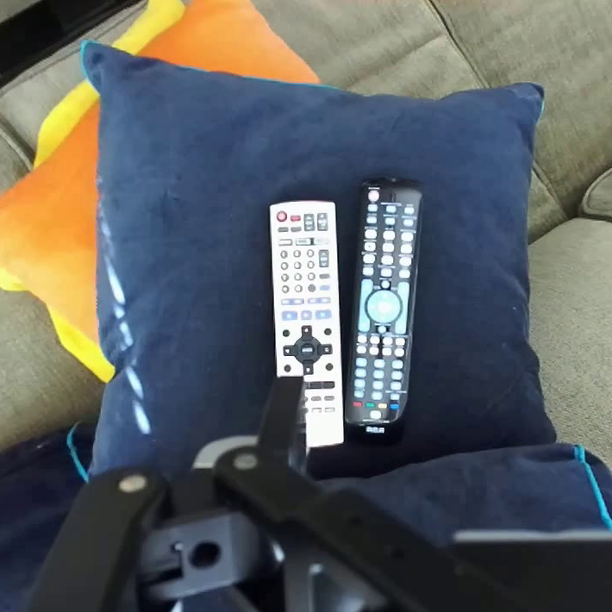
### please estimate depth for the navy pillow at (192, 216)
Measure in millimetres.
about 498 millimetres

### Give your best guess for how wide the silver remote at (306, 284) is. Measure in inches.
about 2.0 inches

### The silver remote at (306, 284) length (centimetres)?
about 19.1 centimetres

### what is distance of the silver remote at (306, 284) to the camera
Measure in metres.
about 0.483 metres

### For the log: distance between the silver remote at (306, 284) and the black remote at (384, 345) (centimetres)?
about 7.5 centimetres

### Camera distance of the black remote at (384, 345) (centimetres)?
about 48.1 centimetres

